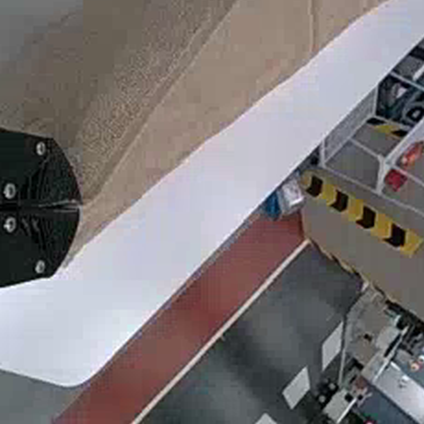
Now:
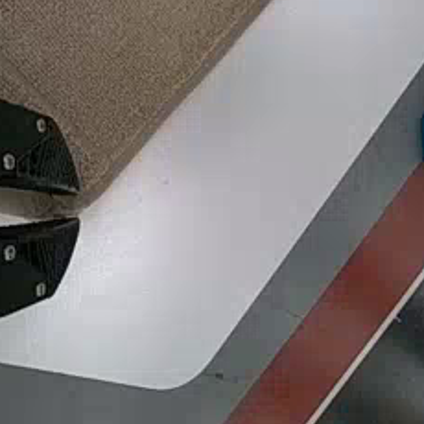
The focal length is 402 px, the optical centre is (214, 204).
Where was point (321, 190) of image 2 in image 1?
[189, 269]
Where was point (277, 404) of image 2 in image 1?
[104, 408]
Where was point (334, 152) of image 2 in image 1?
[201, 249]
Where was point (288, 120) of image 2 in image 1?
[180, 233]
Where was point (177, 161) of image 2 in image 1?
[117, 254]
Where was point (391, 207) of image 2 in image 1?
[234, 245]
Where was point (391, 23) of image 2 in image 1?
[246, 185]
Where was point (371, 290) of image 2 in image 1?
[205, 311]
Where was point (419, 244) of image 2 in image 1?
[250, 277]
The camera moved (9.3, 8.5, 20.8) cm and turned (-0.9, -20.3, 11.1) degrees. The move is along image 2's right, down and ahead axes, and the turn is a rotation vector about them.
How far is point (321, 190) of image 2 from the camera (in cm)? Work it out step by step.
In image 1: (189, 269)
Lens distortion: small
Without the rotation = (189, 269) rotated by (0.9, 20.3, -11.1) degrees = (347, 255)
Shift in y = 255 - 190 = 65 px
Pixels from centre = 255 - 204 = 51 px
Depth = (focal length · move down - pixels from centre · move ahead) / shift = (402 · 8.5 - 51 · 20.8) / 65 = (3417 - 1060.8) / 65 = 2356.2 / 65 = 36.2 cm
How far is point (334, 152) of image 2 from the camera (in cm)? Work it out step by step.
In image 1: (201, 249)
Lens distortion: small
Without the rotation = (201, 249) rotated by (0.9, 20.3, -11.1) degrees = (356, 232)
Shift in y = 232 - 152 = 80 px
Pixels from centre = 232 - 204 = 28 px
Depth = (focal length · move down - pixels from centre · move ahead) / shift = (402 · 8.5 - 28 · 20.8) / 80 = (3417 - 582.4) / 80 = 2834.6 / 80 = 35.4 cm
